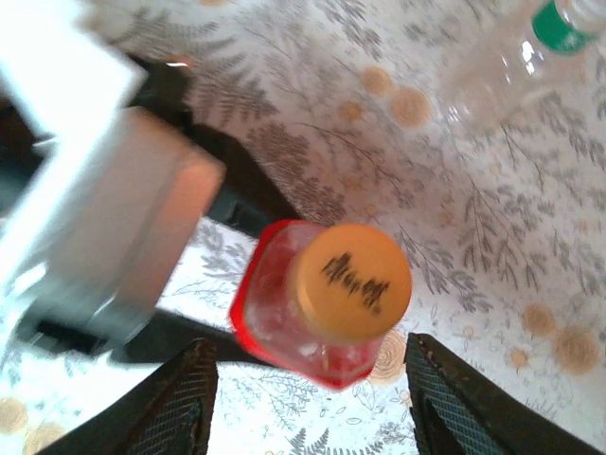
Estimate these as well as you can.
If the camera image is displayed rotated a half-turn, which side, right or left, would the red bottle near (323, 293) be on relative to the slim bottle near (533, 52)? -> right
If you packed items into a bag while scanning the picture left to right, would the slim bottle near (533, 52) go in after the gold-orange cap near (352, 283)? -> yes
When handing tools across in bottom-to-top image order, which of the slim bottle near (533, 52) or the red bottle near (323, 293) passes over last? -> the slim bottle
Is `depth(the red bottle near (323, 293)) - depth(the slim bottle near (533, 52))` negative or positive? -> negative
